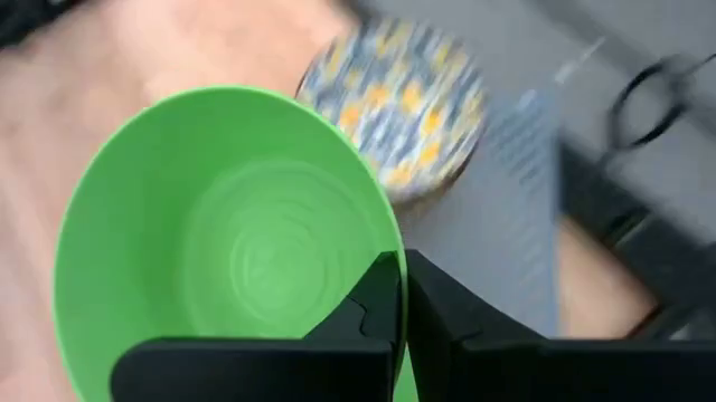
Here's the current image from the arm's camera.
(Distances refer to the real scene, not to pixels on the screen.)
How far apart, point to point, are the spot at (101, 70) and the spot at (467, 161)? Answer: About 25.4 inches.
Range to the spot at (467, 161)? Answer: About 9.3 inches.
Which is farther out, the spot at (101, 70) or the spot at (548, 116)? Answer: The spot at (101, 70).
How far away from the viewer does the spot at (411, 121) sit? Answer: About 9.5 inches.
Would you say the spot at (71, 38) or the spot at (283, 283) is farther from the camera? Answer: The spot at (71, 38).
From the viewpoint of this shot, is the spot at (294, 35) under 10 inches away? Answer: No.
How much is the distance from the spot at (411, 121) to the spot at (71, 38)? Answer: About 27.6 inches.
